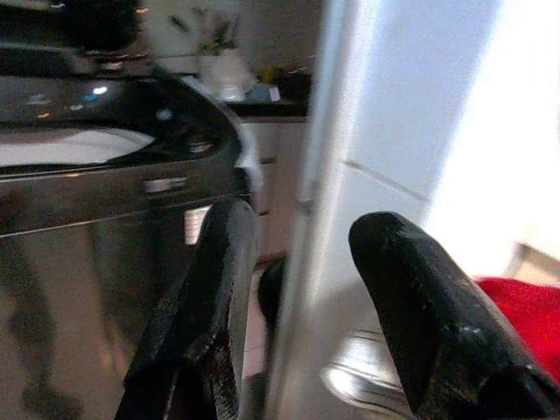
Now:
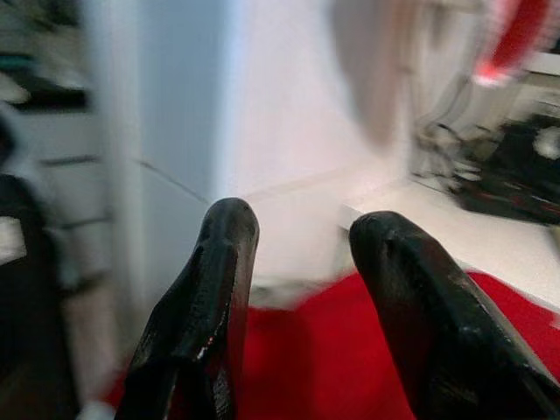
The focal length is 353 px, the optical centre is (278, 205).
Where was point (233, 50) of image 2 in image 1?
[483, 60]
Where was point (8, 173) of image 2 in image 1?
[239, 167]
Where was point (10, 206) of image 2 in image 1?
[235, 193]
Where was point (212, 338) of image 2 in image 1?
on the gripper
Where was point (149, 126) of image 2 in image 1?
[363, 130]
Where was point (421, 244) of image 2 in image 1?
on the gripper
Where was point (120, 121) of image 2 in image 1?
[333, 126]
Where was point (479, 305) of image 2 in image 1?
on the gripper
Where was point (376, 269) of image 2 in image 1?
on the gripper
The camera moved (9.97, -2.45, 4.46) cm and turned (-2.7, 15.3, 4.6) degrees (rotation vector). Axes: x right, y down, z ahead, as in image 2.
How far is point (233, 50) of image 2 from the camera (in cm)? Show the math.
In image 1: (483, 60)
Lens distortion: small
Without the rotation = (483, 60) rotated by (2.7, -15.3, -4.6) degrees = (363, 45)
Parallax in x = 363 − 233 = 130 px
Pixels from centre = 363 − 278 = 85 px
Depth = (focal length × move right − pixels from centre × move ahead) ÷ parallax = (353 × 9.97 − 85 × 4.46) ÷ 130 = (3519.41 − 379.1) ÷ 130 = 3140.31 ÷ 130 = 24.2 cm
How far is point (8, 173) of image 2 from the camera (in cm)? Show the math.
In image 1: (239, 167)
Lens distortion: small
Without the rotation = (239, 167) rotated by (2.7, -15.3, -4.6) degrees = (134, 154)
Parallax in x = 134 − 8 = 126 px
Pixels from centre = 134 − 278 = -144 px
Depth = (focal length × move right − pixels from centre × move ahead) ÷ parallax = (353 × 9.97 − (-144) × 4.46) ÷ 126 = (3519.41 − (-642.24)) ÷ 126 = 4161.65 ÷ 126 = 33.0 cm
